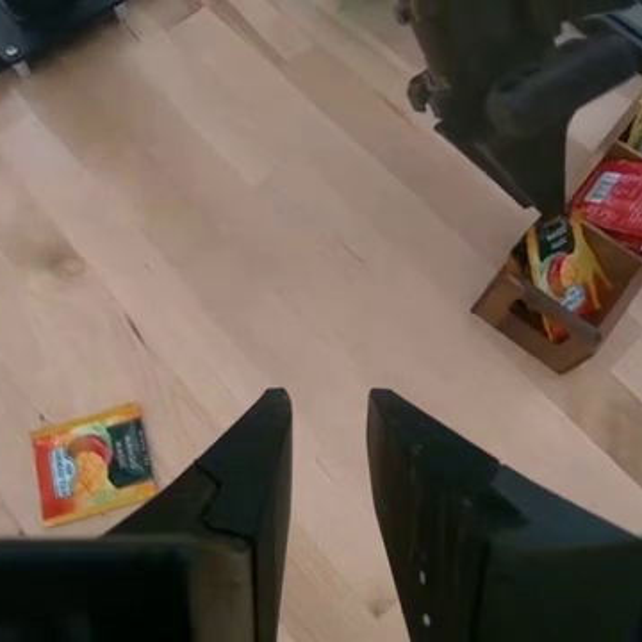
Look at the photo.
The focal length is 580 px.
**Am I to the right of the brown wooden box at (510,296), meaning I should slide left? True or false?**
false

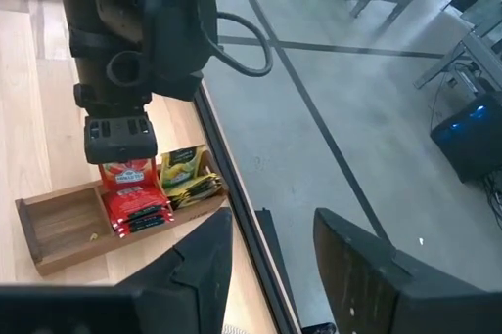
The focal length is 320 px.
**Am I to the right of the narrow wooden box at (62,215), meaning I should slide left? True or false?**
true

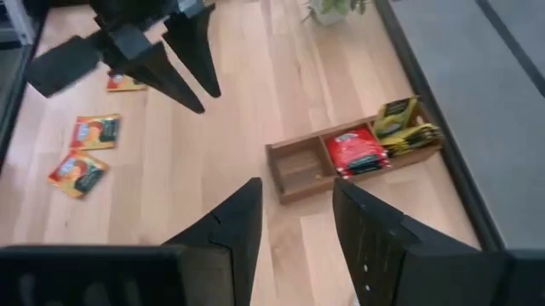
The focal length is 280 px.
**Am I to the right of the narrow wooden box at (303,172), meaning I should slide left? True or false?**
false

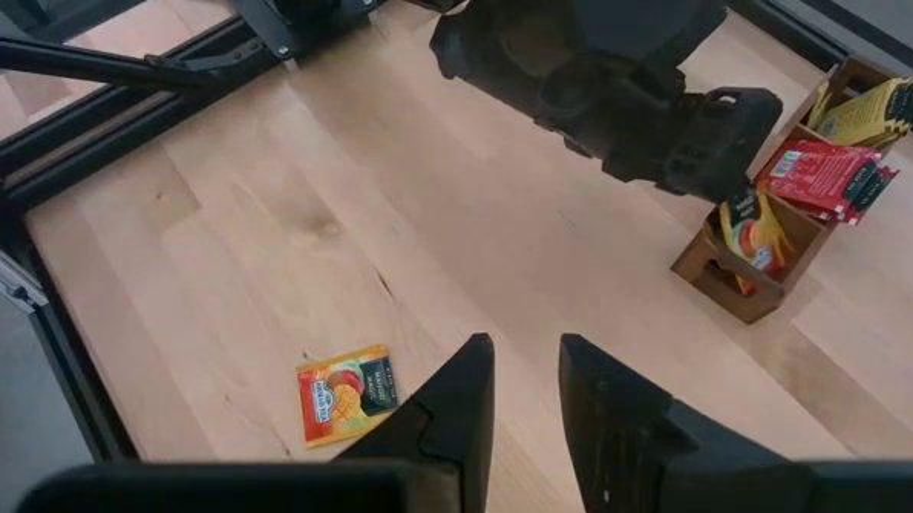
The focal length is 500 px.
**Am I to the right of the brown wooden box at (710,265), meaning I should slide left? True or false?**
false

